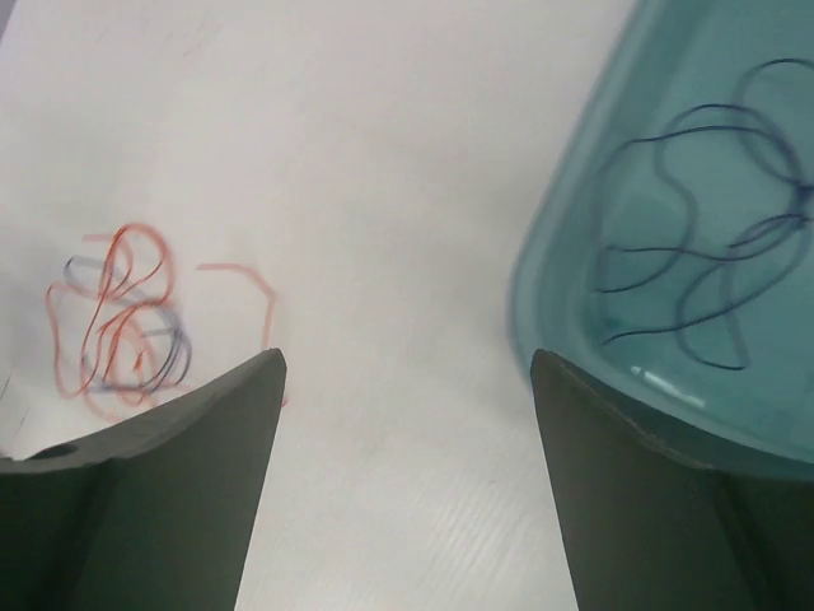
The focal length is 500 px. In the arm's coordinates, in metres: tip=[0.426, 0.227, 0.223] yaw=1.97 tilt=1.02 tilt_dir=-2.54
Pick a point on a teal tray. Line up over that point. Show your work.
Teal tray: pixel (684, 54)
Where the gripper would land: (501, 367)
Offset right in the picture ≈ 0.122 m
Offset up in the picture ≈ 0.197 m
Picture right, in the arm's axes = (cos(yaw), sin(yaw)) = (cos(1.97), sin(1.97)) = (-0.389, 0.921)
Picture up, in the arm's axes = (-sin(yaw), cos(yaw)) = (-0.921, -0.389)
Move = offset right × picture right + offset up × picture up = 0.122 × (-0.389, 0.921) + 0.197 × (-0.921, -0.389) = (-0.229, 0.036) m
New position = tip + move = (0.426, 0.227) + (-0.229, 0.036) = (0.197, 0.263) m
Length of the move = √((-0.229)² + 0.036²) = 0.232 m
Already lined up (within 0.02 m)? 0.232 ≥ 0.02, so no
